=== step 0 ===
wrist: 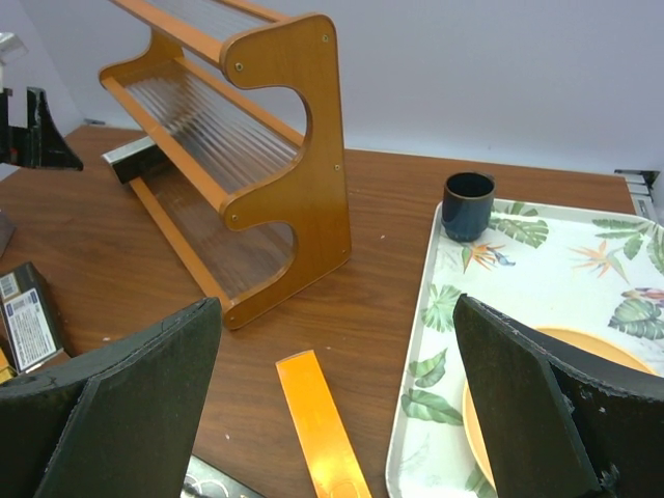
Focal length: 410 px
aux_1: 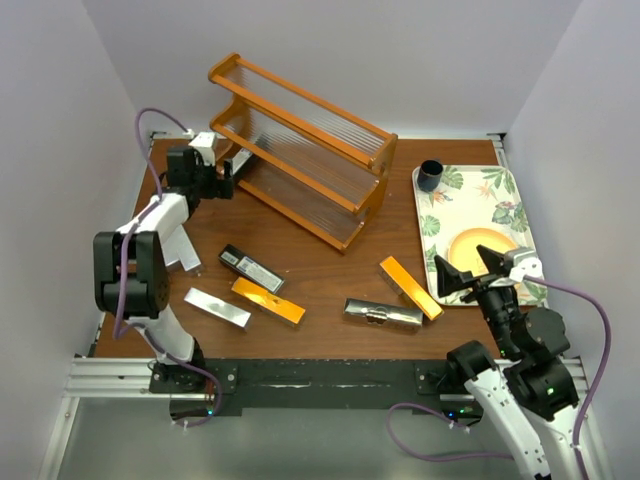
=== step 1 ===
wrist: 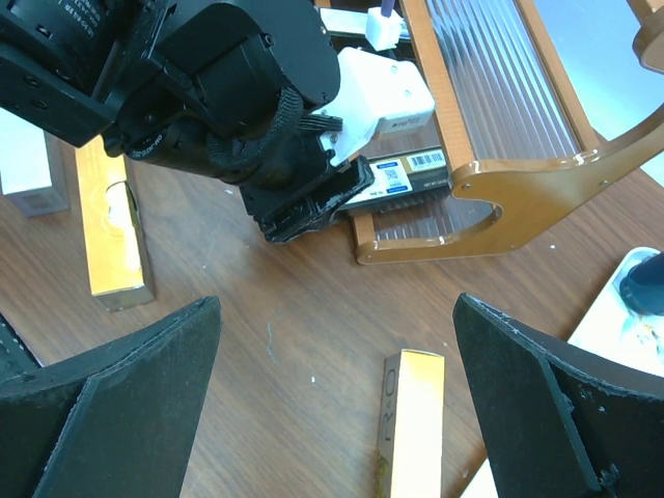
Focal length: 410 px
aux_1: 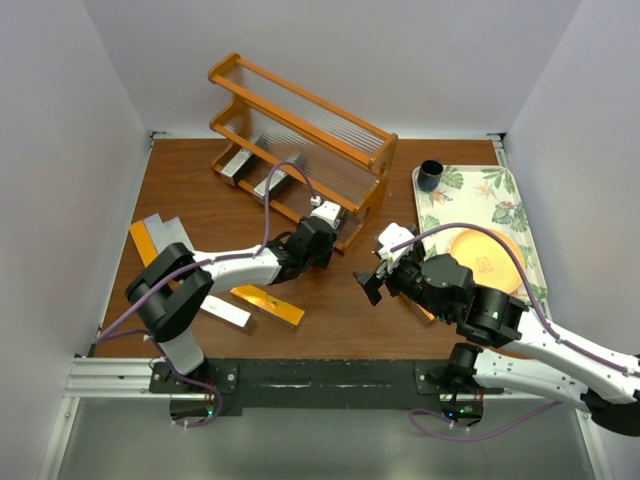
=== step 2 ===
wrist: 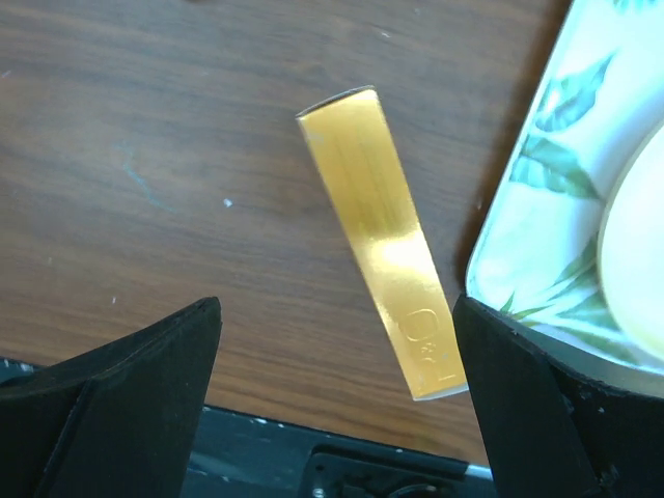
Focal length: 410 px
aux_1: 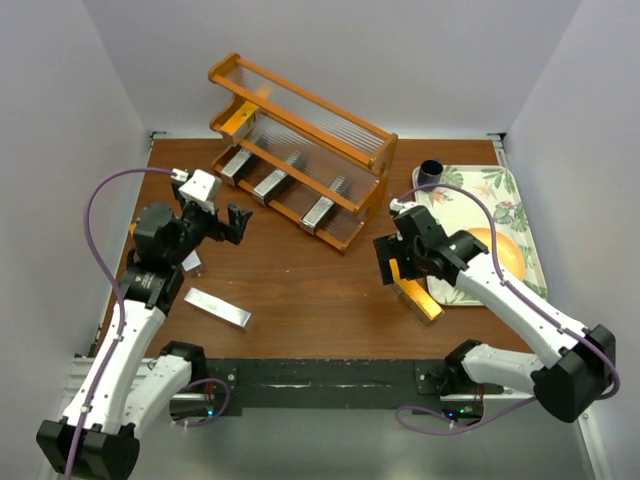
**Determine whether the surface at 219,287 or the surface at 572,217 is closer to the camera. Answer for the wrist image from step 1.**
the surface at 219,287

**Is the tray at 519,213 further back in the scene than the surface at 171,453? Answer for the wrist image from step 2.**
yes

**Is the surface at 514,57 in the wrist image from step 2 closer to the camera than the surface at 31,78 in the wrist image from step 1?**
no

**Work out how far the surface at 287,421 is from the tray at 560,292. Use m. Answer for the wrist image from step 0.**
0.353 meters

